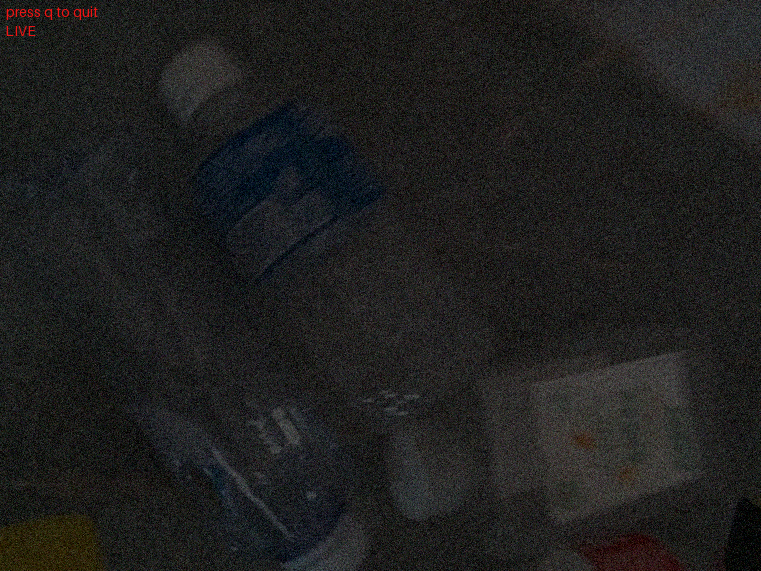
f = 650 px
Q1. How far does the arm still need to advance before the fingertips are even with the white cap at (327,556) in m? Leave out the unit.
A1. 0.101

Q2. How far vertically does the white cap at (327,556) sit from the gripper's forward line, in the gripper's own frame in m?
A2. 0.118 down

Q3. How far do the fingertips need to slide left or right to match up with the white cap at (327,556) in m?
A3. 0.030 to the left

